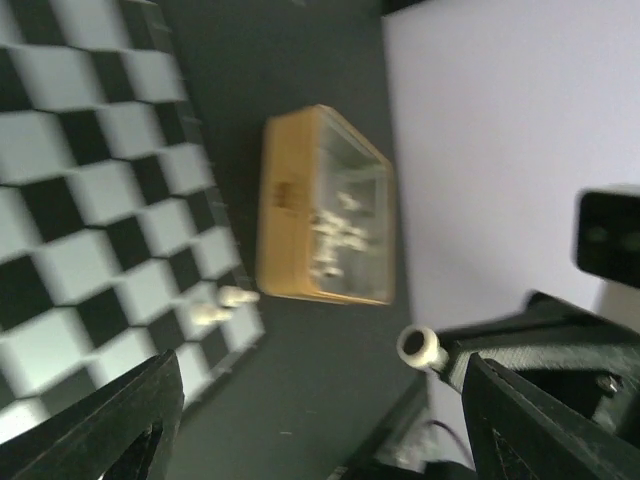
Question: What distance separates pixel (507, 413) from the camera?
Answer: 7.3 cm

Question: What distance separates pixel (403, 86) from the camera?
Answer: 76.8 cm

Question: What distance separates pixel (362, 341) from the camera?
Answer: 53.7 cm

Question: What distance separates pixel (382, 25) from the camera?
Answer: 70.6 cm

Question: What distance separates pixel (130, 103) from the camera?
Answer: 24.1 cm

